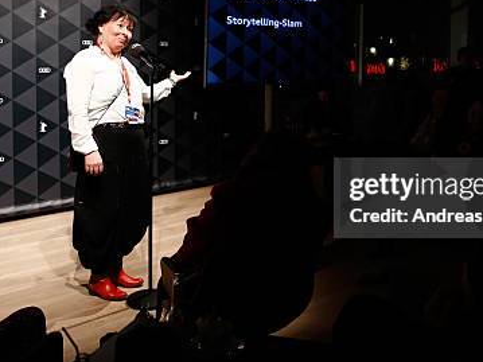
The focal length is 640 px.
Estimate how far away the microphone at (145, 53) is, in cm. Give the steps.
Opposite edges: (129, 46), (158, 64)
Actual size across the view ~ 17.3 cm
Size in the image = sqrt((158 - 129)**2 + (64 - 46)**2) = 34 px
Distance from the camera = focal length * actual size / size in the image = 640 * 17.3 / 34 = 325.6 cm
